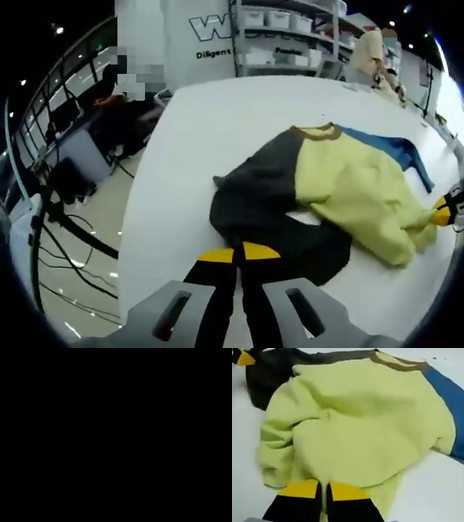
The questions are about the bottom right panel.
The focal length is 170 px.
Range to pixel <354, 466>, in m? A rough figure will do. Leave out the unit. 0.16
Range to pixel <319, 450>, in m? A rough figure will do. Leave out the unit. 0.16
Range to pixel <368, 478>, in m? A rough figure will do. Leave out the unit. 0.16
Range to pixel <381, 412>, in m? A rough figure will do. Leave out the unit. 0.20
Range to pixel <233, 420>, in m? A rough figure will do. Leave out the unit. 0.24
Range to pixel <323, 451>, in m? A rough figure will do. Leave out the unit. 0.16
